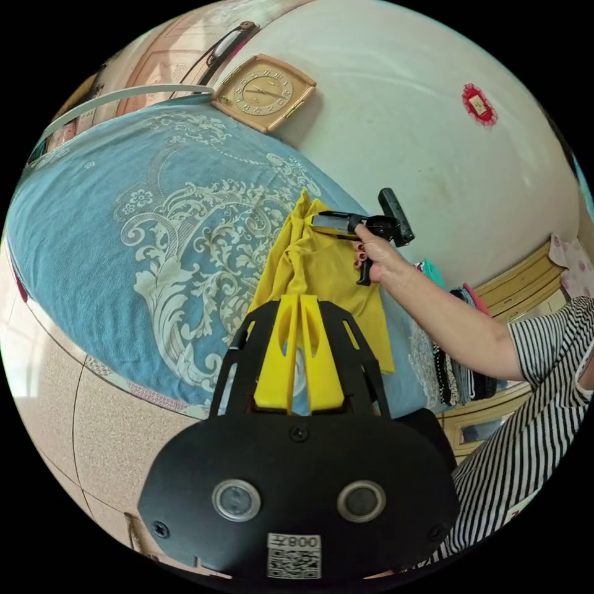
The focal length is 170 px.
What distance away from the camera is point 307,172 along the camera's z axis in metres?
0.92

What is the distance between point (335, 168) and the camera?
113.0 centimetres

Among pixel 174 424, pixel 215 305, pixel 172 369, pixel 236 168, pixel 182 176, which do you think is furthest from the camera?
pixel 174 424

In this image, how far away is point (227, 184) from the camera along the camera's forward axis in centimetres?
44.4

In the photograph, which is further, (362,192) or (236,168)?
(362,192)

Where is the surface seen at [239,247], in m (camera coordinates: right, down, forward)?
(-0.138, -0.127, 0.382)

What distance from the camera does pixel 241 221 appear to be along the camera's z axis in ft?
1.36

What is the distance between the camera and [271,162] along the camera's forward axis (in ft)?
2.29

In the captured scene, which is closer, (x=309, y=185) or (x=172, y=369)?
(x=172, y=369)

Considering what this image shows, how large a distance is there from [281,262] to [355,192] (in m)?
1.33

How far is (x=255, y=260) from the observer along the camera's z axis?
1.300ft

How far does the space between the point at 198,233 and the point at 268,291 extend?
202mm

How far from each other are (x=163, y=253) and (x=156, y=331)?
5.82 inches

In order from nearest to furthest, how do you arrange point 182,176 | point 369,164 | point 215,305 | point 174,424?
point 215,305 → point 182,176 → point 174,424 → point 369,164

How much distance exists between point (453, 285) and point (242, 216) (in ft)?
8.87

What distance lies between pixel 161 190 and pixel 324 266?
49.4 centimetres

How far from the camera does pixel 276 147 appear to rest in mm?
824

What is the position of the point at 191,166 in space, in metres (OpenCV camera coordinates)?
(-0.331, -0.420, 0.375)

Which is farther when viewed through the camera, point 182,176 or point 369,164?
point 369,164

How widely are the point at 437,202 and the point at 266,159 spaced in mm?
1506

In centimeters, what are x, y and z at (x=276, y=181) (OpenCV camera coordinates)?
(-9.2, -51.8, 63.9)

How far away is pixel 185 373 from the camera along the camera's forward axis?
21.9 centimetres

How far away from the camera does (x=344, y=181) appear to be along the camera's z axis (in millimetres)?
1204
